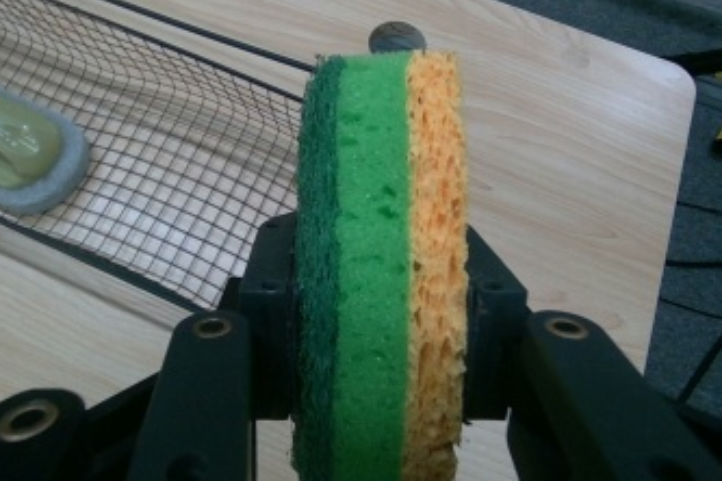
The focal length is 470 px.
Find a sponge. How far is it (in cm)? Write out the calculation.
Position in the image: (382, 172)
Opposite edges: (298, 265), (462, 265)
Span in pixels = 462 - 298 = 164 px
True span ≈ 2.7 cm
Depth = focal length * true span / span in pixels = 470 * 2.7 / 164 = 7.7 cm
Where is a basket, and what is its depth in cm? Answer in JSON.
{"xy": [187, 126], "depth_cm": 37.0}
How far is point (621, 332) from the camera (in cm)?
32.8
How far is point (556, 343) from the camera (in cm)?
6.8
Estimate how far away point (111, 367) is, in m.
0.310
